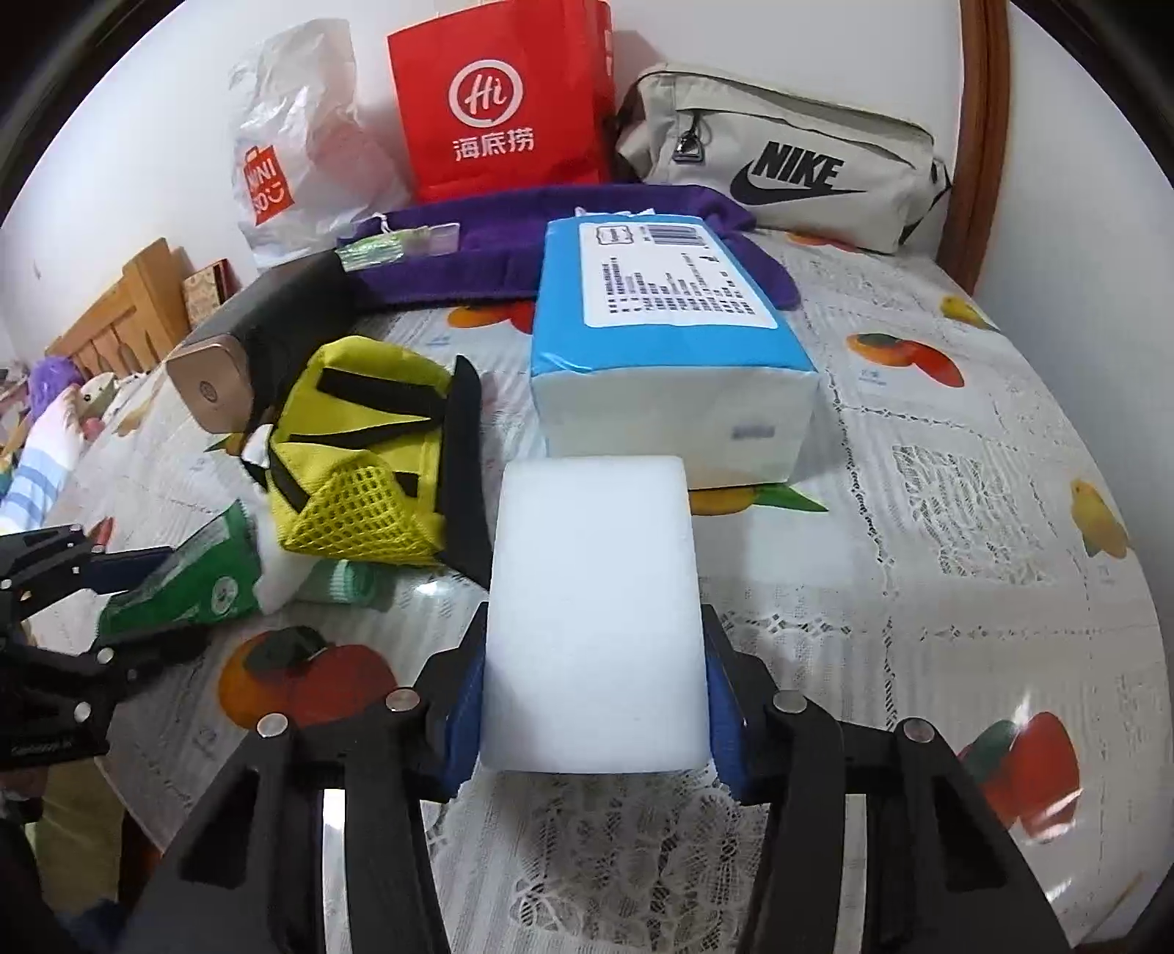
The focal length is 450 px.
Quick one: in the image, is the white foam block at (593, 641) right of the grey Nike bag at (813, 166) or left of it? left
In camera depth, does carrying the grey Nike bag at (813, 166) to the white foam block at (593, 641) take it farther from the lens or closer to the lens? closer
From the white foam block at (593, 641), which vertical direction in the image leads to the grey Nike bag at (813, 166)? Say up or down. up
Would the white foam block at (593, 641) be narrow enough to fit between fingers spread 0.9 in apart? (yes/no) no
